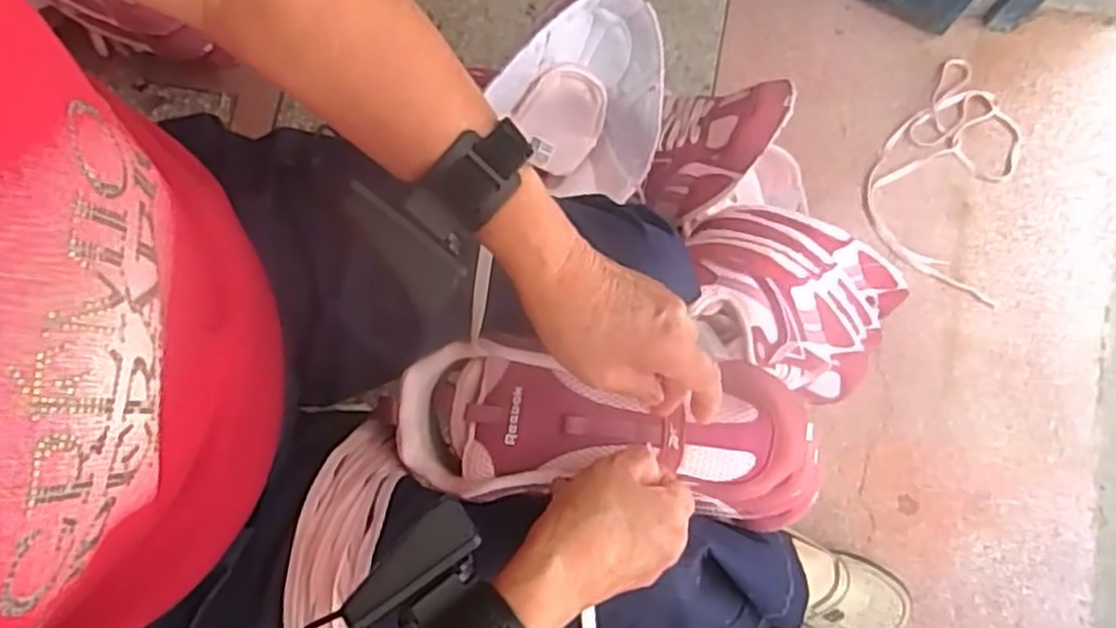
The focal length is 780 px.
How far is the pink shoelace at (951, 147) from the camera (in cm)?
92.5
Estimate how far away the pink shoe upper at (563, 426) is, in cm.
48.3
